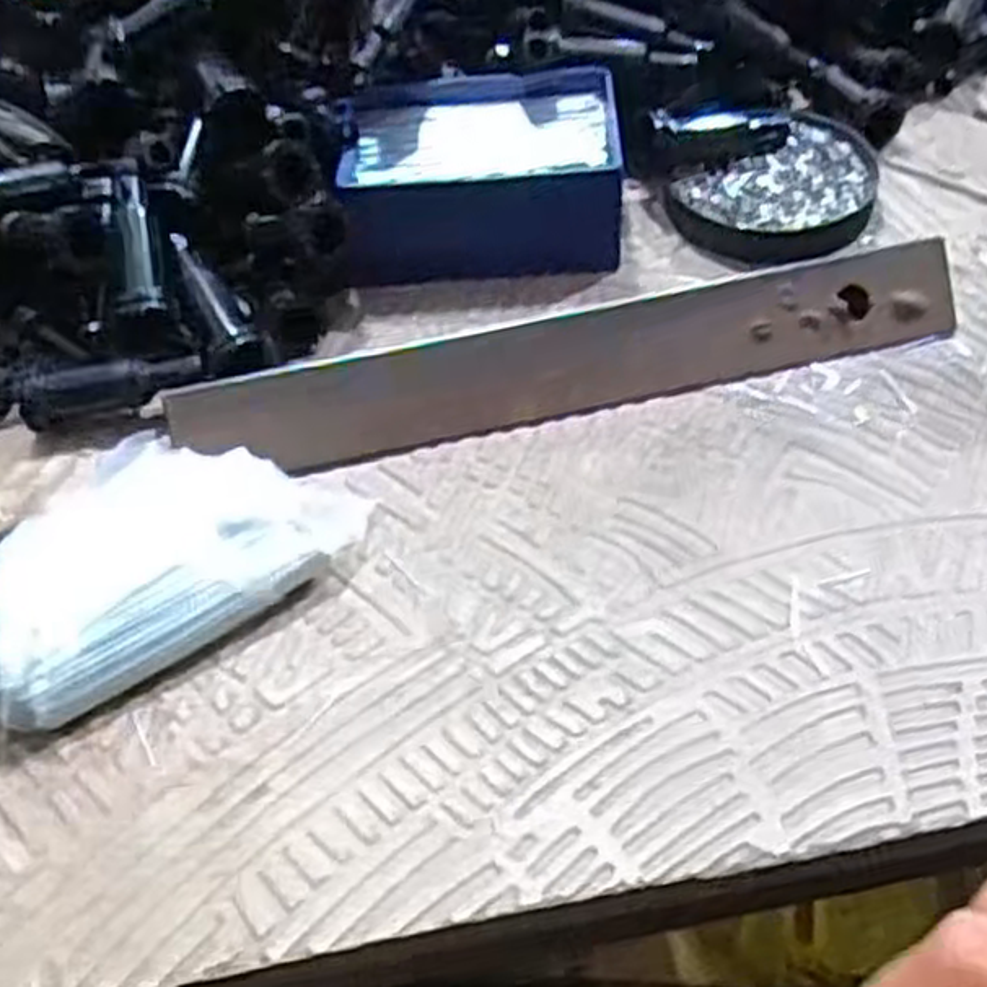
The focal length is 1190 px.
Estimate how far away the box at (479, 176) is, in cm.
48.9
